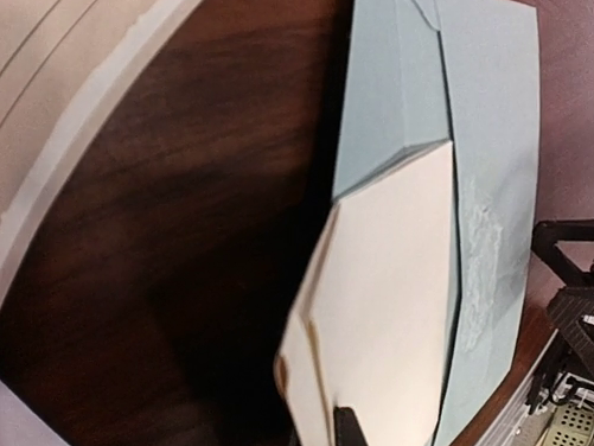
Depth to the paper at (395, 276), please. The paper at (395, 276) lies at roughly 4.1in from the camera.
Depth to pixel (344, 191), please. Pixel (344, 191) lies at roughly 3.5in from the camera.
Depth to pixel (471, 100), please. Pixel (471, 100) lies at roughly 4.6in from the camera.
